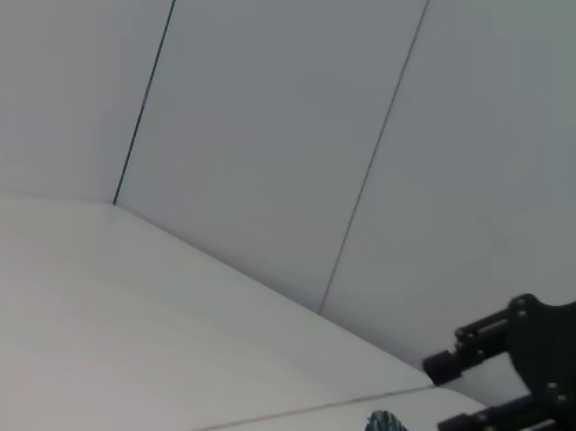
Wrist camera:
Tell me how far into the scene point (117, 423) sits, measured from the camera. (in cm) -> 59.2 centimeters
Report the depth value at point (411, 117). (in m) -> 1.015 meters
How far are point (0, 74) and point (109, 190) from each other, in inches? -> 10.9 inches
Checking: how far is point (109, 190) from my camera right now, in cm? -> 126.1 centimeters
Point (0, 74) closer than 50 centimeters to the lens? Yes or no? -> no
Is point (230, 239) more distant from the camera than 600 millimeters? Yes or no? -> yes
